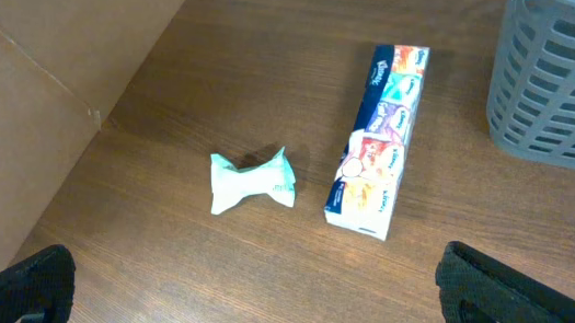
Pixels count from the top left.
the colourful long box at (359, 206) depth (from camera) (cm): 40.6
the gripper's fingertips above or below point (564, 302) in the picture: above
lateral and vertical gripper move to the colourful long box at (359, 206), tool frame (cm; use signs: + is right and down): [+10.6, +17.6]
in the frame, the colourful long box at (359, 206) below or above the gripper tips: above
